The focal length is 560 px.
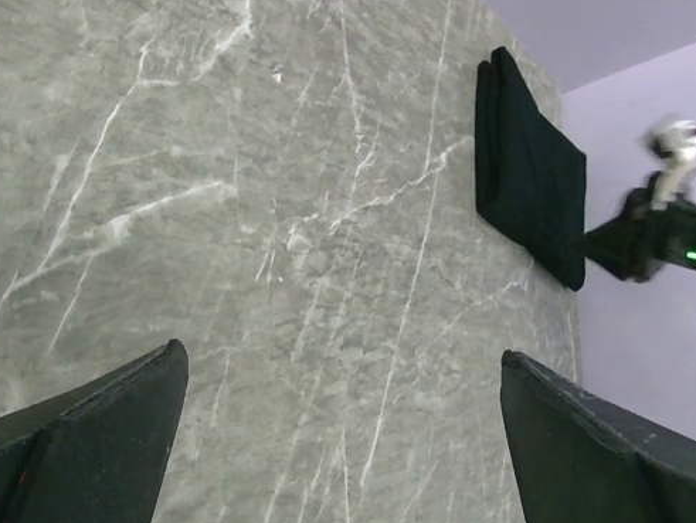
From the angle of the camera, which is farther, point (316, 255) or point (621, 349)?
point (621, 349)

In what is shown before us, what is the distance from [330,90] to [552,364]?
474 millimetres

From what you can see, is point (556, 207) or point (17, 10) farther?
point (556, 207)

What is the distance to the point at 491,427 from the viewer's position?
58.6 cm

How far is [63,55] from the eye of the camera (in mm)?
317

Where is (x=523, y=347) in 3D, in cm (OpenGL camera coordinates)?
(21.8, -10.7, -67.6)

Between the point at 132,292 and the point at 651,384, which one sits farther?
the point at 651,384

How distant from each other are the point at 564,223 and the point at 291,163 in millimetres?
482

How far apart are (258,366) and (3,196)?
0.587ft

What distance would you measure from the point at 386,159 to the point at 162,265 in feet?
0.85

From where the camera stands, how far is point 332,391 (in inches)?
16.62

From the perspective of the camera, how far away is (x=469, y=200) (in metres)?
0.64

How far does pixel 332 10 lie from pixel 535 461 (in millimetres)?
476

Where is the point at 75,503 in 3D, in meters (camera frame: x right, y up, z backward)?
(-0.046, -0.041, -0.093)

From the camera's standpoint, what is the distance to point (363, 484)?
428mm

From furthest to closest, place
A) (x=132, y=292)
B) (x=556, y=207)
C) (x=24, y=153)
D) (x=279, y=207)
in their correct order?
(x=556, y=207) → (x=279, y=207) → (x=132, y=292) → (x=24, y=153)

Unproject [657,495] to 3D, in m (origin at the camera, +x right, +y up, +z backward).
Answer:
(0.039, -0.029, -0.066)

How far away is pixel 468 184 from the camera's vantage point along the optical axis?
25.16 inches

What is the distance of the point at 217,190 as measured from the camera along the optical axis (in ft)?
1.24

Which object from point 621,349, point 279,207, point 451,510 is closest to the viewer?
point 279,207

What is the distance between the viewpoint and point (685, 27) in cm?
80.1

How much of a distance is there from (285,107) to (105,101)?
0.15 m

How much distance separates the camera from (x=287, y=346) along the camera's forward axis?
0.40m
